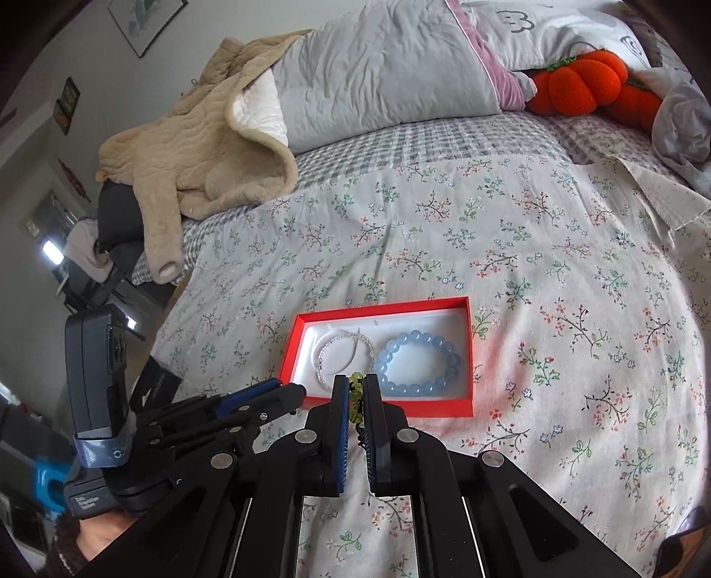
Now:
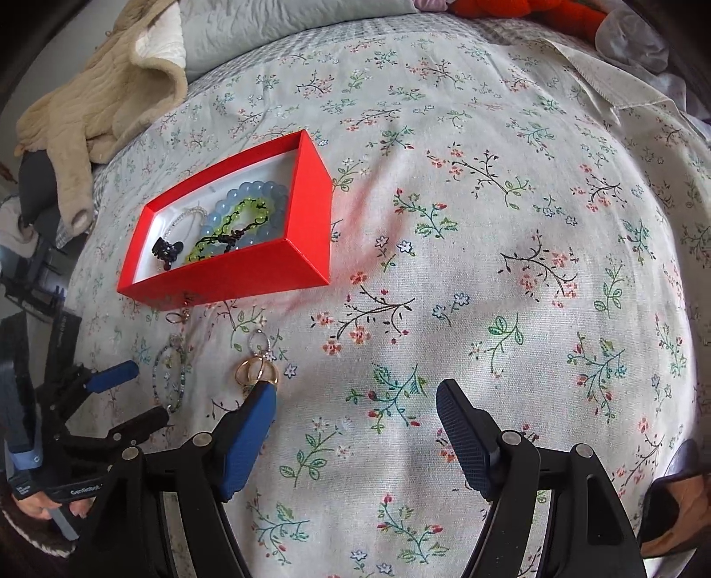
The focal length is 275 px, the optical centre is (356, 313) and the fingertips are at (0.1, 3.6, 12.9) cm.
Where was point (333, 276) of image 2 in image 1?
[476, 410]
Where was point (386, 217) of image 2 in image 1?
[513, 367]
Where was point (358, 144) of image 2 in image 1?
[488, 293]
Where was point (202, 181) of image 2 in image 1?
[365, 313]
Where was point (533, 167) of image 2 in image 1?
[610, 318]
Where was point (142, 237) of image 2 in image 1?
[296, 343]
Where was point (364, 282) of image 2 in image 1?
[500, 418]
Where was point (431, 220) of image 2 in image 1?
[543, 371]
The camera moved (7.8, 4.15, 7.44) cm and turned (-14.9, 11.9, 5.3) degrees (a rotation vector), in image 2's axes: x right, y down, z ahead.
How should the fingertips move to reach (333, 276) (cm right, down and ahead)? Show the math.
Same point in image 1: (476, 410)
Lens distortion: too large to triangulate
Depth by eye ≈ 17.5 cm
Right of the camera = (x - centre x) * depth / focal length = (333 - 356) * 17.5 / 275 = -1.5 cm
Down from the camera = (y - centre y) * depth / focal length = (276 - 313) * 17.5 / 275 = -2.4 cm
Offset = (right, down, depth) - fingertips = (-1.5, -2.4, 17.5) - (0.1, 3.6, 12.9) = (-1.6, -6.0, 4.6) cm
Is that point where the fingertips would close? no
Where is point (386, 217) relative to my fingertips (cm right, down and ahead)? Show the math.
Same point in image 1: (513, 367)
Lens distortion: too large to triangulate
Depth by eye ≈ 17.9 cm
Right of the camera ≈ 2.0 cm
Down from the camera ≈ -6.5 cm
Offset = (right, down, depth) - fingertips = (2.0, -6.5, 17.9) - (0.1, 3.6, 12.9) = (1.9, -10.1, 5.0) cm
Is that point where the fingertips would close? no
